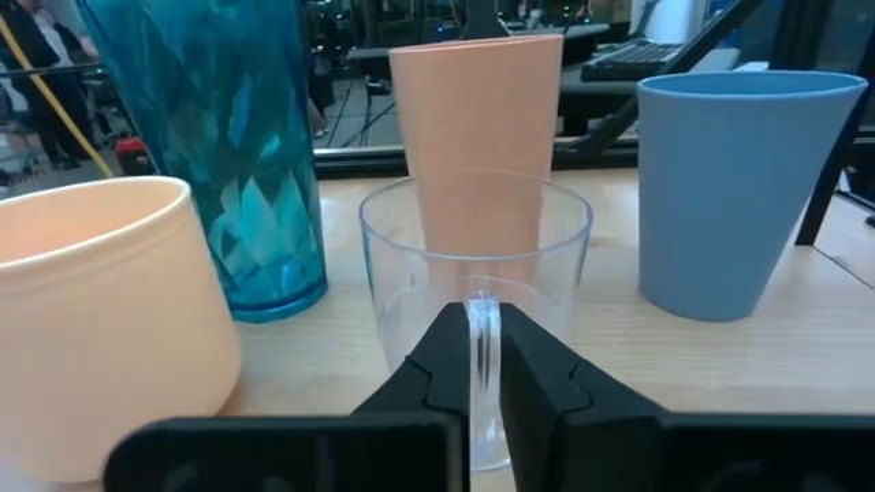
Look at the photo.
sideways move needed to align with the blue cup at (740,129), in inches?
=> Right: 4.1 inches.
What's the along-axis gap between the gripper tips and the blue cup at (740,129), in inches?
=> About 3.0 inches.
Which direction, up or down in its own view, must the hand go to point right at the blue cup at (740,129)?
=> Up.
